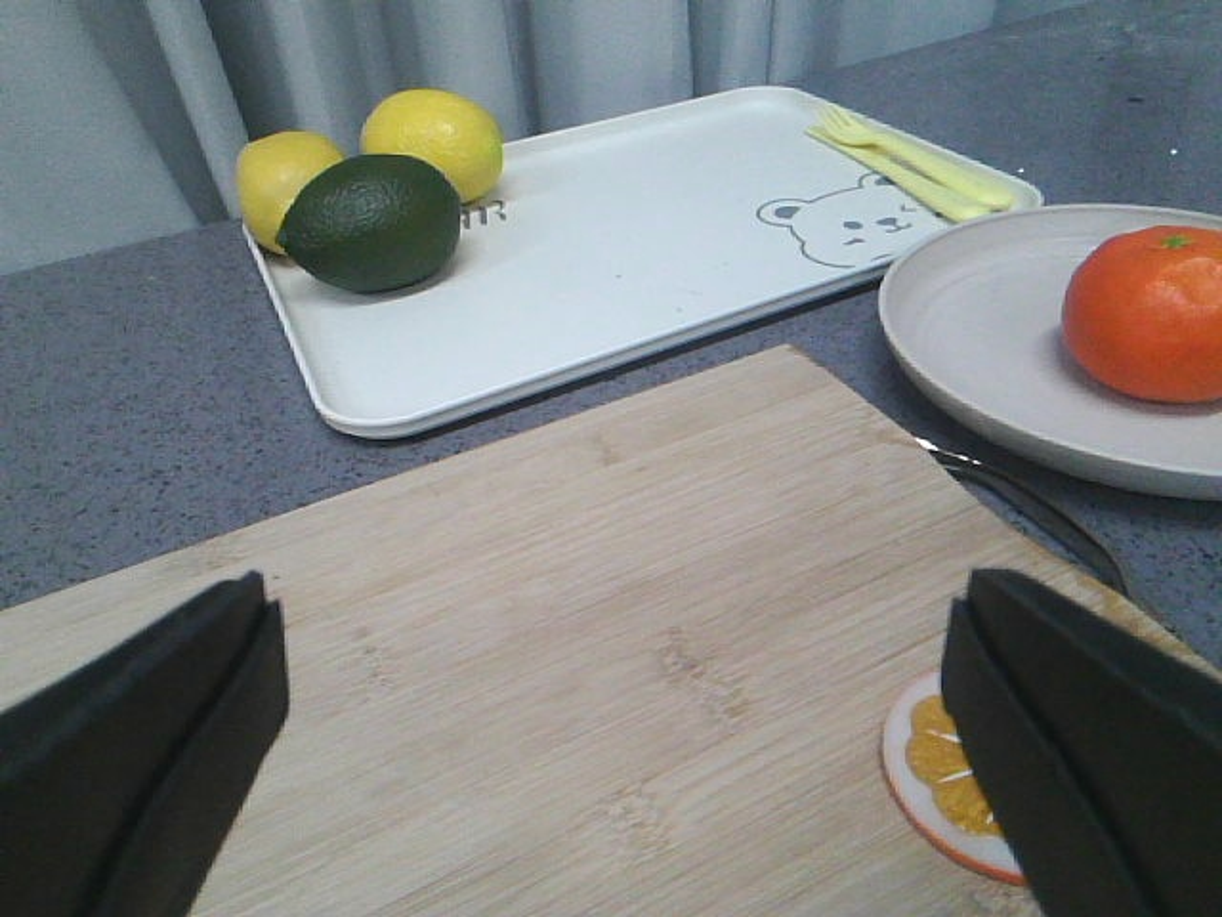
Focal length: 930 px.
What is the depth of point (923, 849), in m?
0.213
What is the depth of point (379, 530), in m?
0.313
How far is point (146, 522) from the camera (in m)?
0.348
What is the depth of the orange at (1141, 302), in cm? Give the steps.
Real size ≈ 6.2 cm
Endpoints: (1141, 230), (1141, 398)
Size in the image = 398 - 230 = 168 px
Depth = focal length * real size / size in the image = 930 * 6.2 / 168 = 34.3 cm
